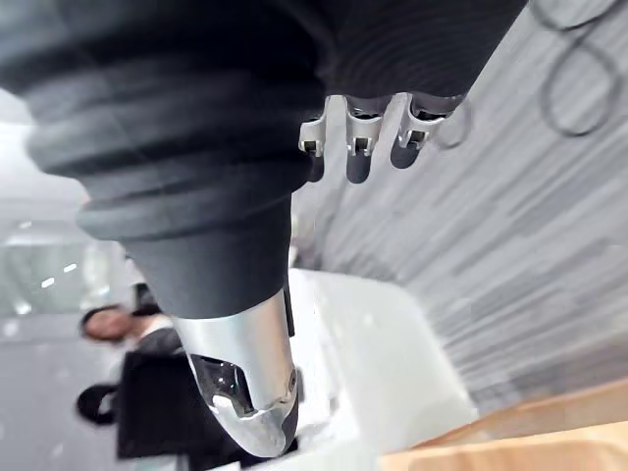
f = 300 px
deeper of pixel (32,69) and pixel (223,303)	Pixel (223,303)
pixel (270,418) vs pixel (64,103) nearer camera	Pixel (64,103)
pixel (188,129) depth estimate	4.6 centimetres
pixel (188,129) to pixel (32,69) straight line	2.1 centimetres
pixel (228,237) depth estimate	5.7 centimetres
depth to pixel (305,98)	5.5 centimetres
